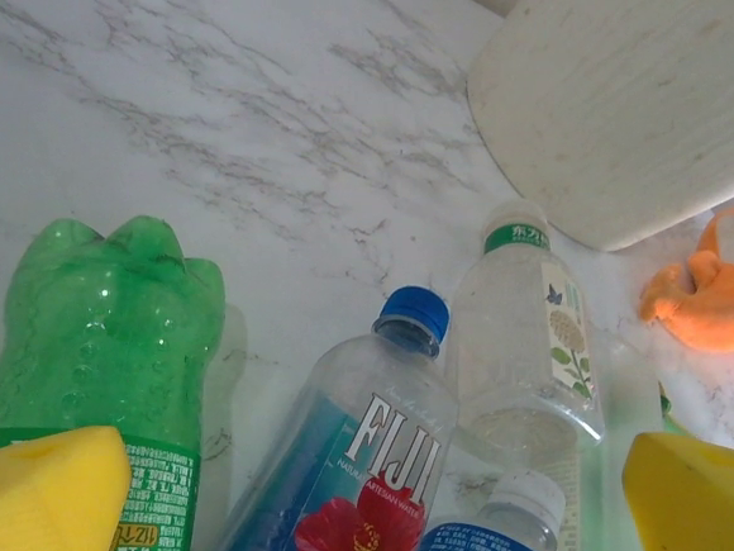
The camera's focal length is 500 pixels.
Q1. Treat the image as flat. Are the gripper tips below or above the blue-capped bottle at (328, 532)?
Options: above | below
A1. above

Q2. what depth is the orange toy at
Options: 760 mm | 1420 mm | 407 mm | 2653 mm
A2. 407 mm

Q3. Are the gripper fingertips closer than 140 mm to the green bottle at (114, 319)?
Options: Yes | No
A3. Yes

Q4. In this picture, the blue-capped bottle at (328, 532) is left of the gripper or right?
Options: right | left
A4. left

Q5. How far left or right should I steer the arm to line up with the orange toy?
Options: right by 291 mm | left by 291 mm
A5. right by 291 mm

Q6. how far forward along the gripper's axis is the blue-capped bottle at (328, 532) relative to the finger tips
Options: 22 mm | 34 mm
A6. 22 mm

